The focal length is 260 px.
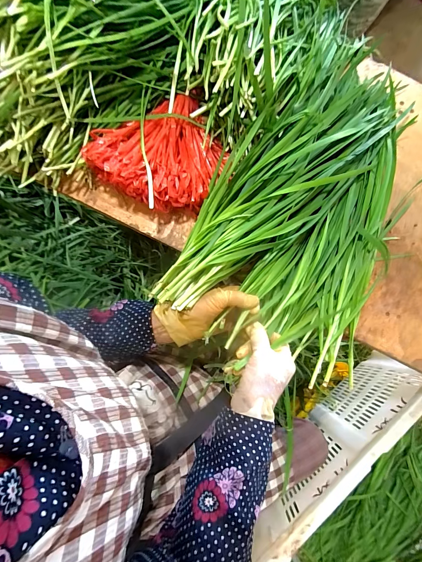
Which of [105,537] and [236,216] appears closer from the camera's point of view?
[105,537]

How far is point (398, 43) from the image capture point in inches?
48.62

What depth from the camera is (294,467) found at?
45.6 centimetres

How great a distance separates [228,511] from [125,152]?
1.471 feet

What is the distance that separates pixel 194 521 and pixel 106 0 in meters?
0.614

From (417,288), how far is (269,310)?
0.822ft

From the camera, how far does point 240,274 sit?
400mm

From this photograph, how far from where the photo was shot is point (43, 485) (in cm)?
16.1

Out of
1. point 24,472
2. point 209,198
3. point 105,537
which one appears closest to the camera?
point 24,472

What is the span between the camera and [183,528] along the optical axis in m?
0.247

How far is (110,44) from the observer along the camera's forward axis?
0.382 metres

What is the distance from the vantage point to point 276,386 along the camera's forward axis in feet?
0.941

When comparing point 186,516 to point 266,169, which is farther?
point 266,169

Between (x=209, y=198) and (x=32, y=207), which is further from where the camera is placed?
(x=32, y=207)

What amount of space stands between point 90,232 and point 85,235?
22mm

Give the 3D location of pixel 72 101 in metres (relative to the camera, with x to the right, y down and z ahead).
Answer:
(-0.172, -0.225, 0.377)

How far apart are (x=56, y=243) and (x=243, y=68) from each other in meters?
0.584

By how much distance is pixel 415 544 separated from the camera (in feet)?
1.860

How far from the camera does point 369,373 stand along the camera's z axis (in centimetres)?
65.7

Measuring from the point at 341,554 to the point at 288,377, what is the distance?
2.179 feet

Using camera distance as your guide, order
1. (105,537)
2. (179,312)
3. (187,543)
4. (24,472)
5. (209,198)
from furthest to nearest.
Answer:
(209,198) > (179,312) > (187,543) > (105,537) > (24,472)

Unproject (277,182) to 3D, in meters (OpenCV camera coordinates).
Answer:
(0.097, -0.135, 0.373)

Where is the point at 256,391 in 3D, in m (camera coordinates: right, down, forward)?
(0.052, 0.124, 0.277)
